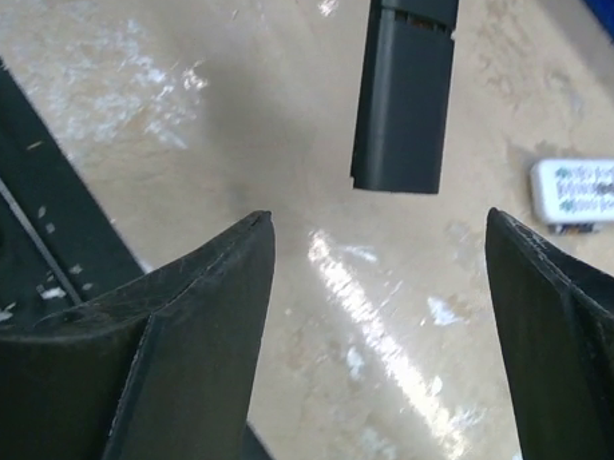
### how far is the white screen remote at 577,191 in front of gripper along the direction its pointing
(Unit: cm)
15.3 cm.

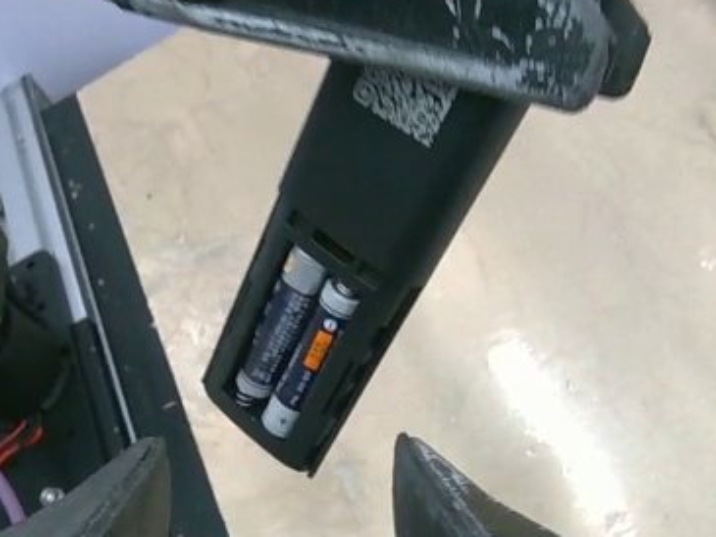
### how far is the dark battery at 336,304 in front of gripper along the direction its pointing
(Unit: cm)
3.3 cm.

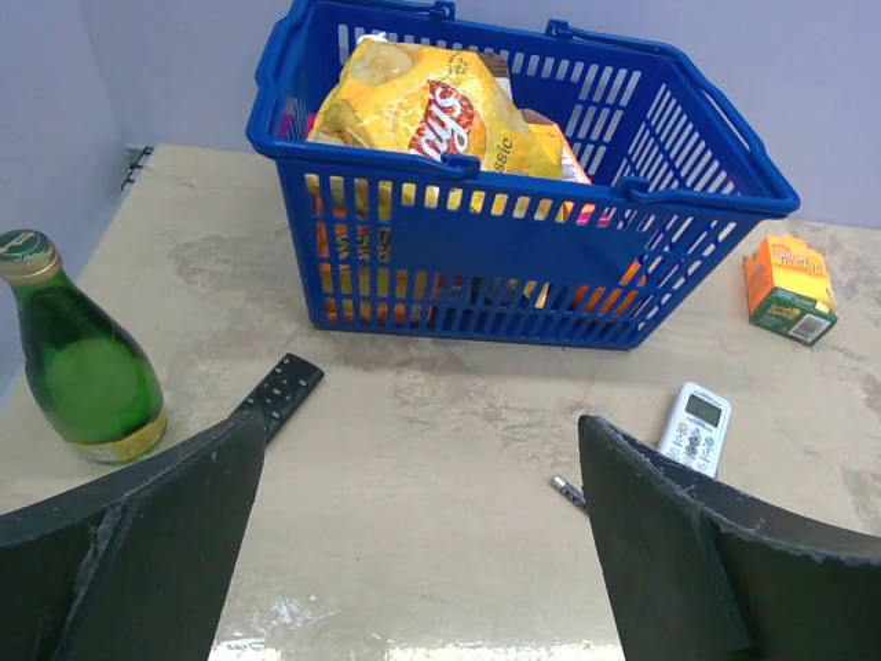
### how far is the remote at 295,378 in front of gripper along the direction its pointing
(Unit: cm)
19.0 cm.

